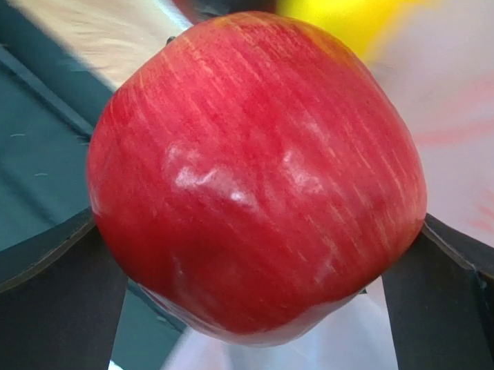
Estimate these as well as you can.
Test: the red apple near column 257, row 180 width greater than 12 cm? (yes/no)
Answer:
no
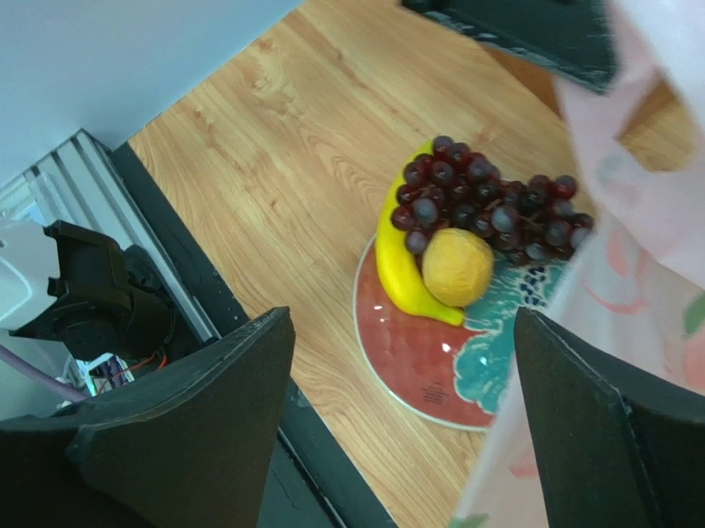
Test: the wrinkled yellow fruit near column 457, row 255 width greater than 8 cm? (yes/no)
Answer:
no
